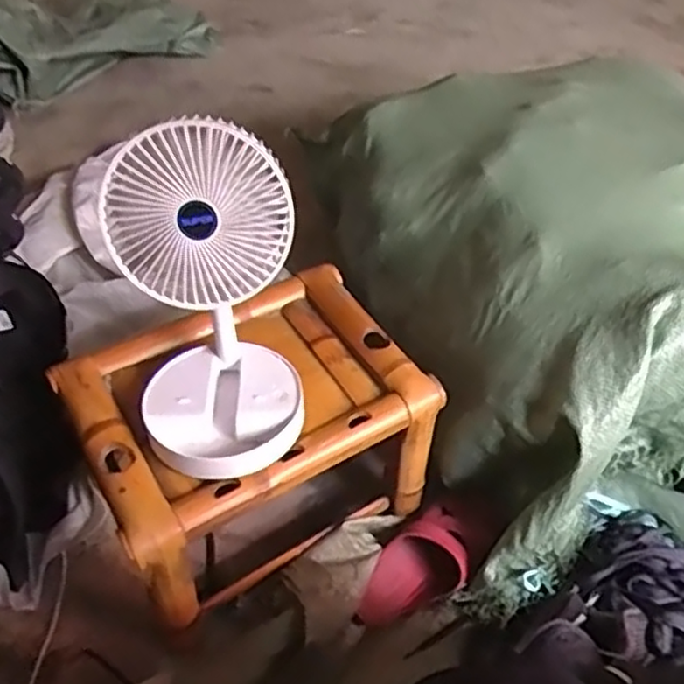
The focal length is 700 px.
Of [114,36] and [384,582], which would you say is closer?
[384,582]

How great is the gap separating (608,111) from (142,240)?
0.67m

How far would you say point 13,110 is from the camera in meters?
1.71

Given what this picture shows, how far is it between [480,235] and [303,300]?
0.24 meters

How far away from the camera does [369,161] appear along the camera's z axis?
1.09m

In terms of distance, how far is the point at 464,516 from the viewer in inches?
34.69

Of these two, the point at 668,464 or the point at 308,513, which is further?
the point at 308,513

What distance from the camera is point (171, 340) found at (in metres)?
0.82

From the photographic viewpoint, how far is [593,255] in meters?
0.80

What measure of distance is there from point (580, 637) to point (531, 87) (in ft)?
2.78

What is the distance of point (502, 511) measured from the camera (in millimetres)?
868

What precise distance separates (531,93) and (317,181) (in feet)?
1.22

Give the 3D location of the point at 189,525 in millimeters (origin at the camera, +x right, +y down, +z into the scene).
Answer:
(-144, 173, 661)

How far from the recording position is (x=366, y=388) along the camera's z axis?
79.0 cm

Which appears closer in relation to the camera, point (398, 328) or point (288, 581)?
point (288, 581)

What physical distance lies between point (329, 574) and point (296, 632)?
7.5cm

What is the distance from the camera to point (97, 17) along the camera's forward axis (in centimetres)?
202.8

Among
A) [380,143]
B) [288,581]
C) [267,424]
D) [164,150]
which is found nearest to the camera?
[164,150]

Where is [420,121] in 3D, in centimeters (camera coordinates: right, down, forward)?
(11.9, -33.5, 106.2)

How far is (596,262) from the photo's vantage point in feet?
2.58

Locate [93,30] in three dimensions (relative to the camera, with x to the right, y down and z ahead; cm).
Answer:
(-69.0, -86.4, 194.3)

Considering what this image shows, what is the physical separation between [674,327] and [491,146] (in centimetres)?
39.3

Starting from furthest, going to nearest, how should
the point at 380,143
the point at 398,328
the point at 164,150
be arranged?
1. the point at 380,143
2. the point at 398,328
3. the point at 164,150
